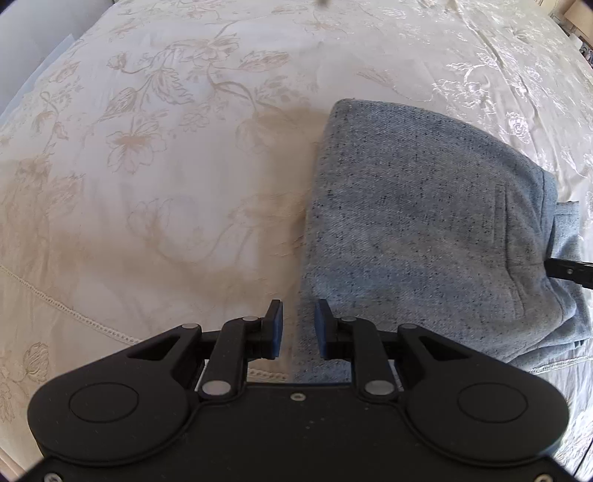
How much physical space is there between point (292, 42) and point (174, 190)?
0.778 feet

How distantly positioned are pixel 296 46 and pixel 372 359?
339 millimetres

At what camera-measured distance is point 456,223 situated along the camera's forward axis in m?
0.17

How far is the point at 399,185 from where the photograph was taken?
17.2 cm

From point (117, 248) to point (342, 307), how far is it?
0.17 m

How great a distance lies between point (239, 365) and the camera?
70mm

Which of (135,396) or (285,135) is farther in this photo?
(285,135)

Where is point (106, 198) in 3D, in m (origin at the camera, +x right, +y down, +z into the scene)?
(-0.171, -0.040, 0.195)

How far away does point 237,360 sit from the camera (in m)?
0.07

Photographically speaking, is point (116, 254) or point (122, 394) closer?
point (122, 394)

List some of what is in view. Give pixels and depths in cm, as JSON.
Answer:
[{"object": "bed", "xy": [148, 185], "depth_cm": 20.1}, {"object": "grey-blue speckled pants", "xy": [426, 222], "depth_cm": 16.7}]

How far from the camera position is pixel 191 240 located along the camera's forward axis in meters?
0.19

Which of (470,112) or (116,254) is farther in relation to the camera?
(470,112)

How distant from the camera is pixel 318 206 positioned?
171 mm

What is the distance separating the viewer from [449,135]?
0.18m

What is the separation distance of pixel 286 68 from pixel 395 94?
0.12 meters

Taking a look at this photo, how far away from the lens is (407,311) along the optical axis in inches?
5.91

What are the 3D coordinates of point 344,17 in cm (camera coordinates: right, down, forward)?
(6.2, -34.4, 31.4)
